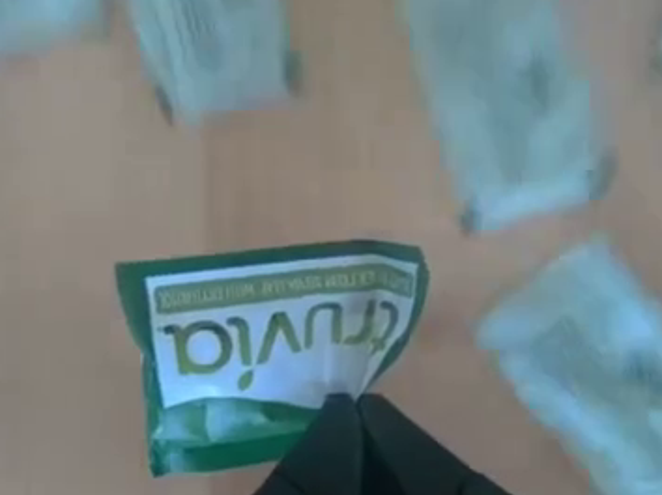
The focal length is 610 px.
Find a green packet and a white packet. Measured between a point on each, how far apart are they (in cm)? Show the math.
Green packet: at (272, 327), depth ≈ 11.8 cm
White packet: at (221, 64), depth ≈ 13.4 cm
Offset in the image plane ≈ 5.9 cm
Depth offset = 13.4 − 11.8 = 1.6 cm
Total distance = √(offset in the image plane² + depth offset²) = √(5.9² + 1.6²) = 6.1 cm
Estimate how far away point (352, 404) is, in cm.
9.6
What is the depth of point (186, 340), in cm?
11.7
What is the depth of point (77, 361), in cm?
14.0
